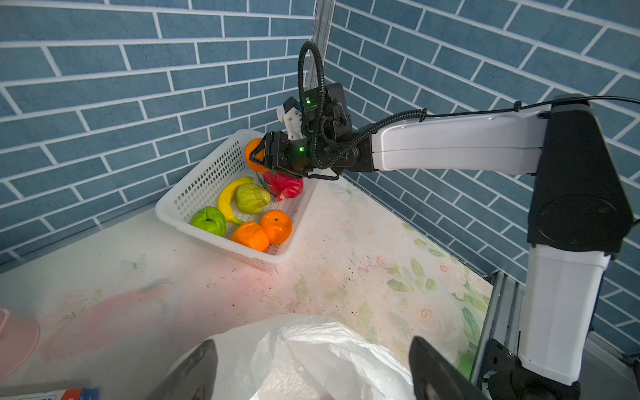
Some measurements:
Query: does the surface at 221,126 sit closer to the lens than the white basket at 193,194 does
Reply YES or NO.
Result: NO
Query: Determine whether the surface at 313,130 is located at a distance greater than 60 cm from the camera. Reply YES or NO.
Result: NO
Query: What's the distance from my viewpoint to the dragon fruit at 284,183? Measure in cm.
Result: 54.8
Query: Estimate how far the surface at 225,217 lies from the dragon fruit at 284,183 in the physical scene. Measure in cm.
Result: 15.5
